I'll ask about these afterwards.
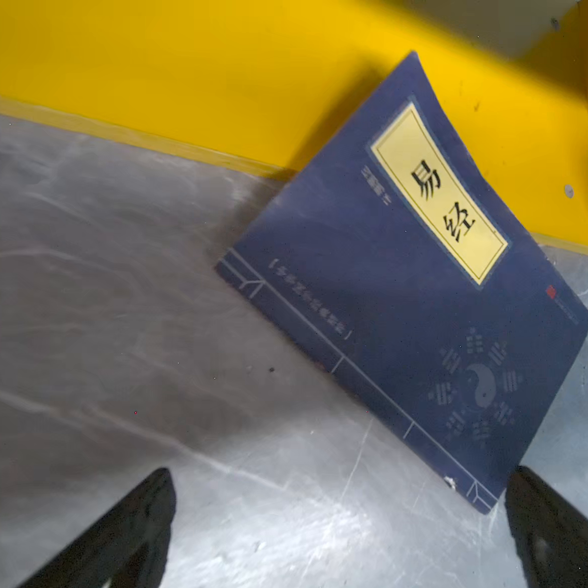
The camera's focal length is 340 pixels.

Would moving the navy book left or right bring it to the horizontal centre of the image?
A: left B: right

A

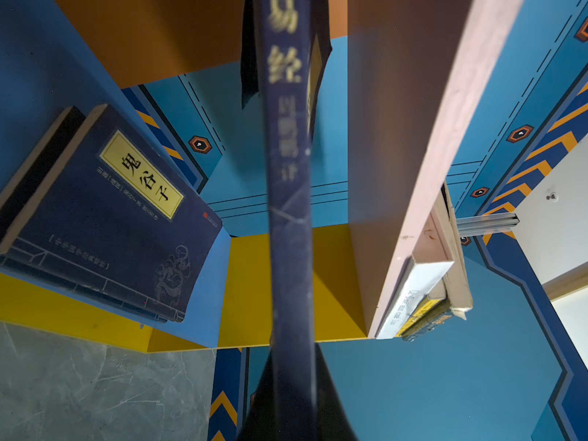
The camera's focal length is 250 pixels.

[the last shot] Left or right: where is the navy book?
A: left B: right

A

